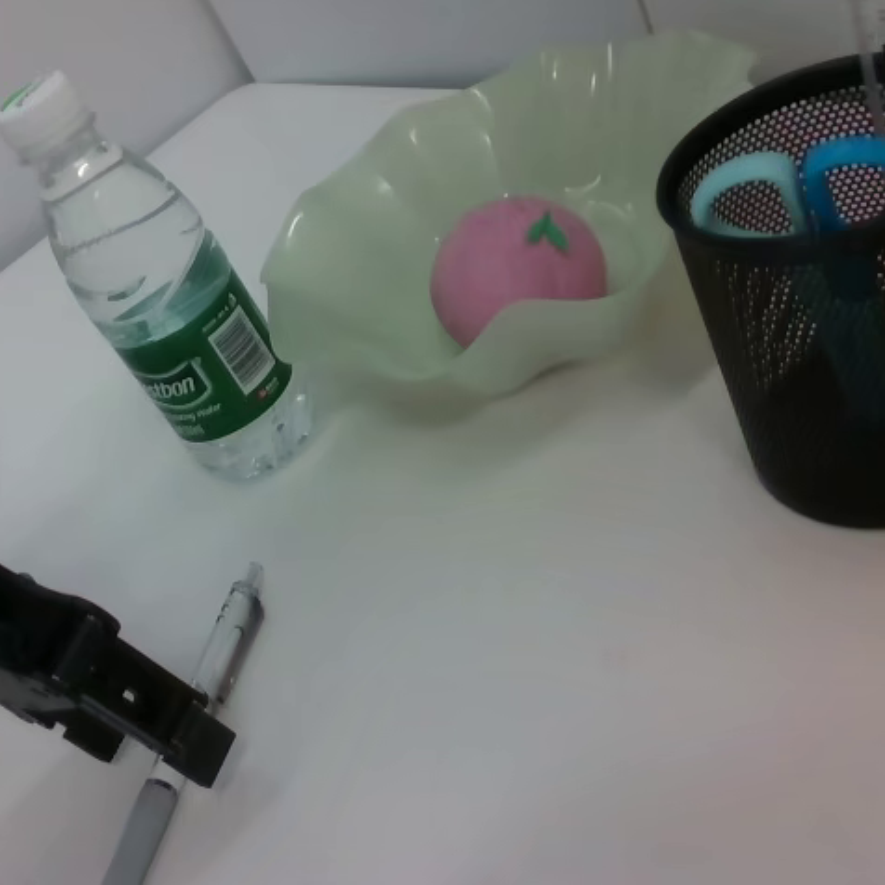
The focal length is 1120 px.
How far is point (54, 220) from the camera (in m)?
0.425
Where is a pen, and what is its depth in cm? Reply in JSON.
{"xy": [145, 828], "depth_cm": 35.8}
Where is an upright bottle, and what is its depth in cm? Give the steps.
Pixel: (157, 309)
Endpoints: (19, 89), (284, 464)
Size in the image = √((284 − 19)² + (464 − 89)²) = 459 px
Physical size ≈ 18.0 cm
Depth = focal length × physical size ÷ size in the image = 1120 × 18.0 ÷ 459 = 43.9 cm
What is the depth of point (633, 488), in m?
0.375
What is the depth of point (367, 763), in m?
0.344
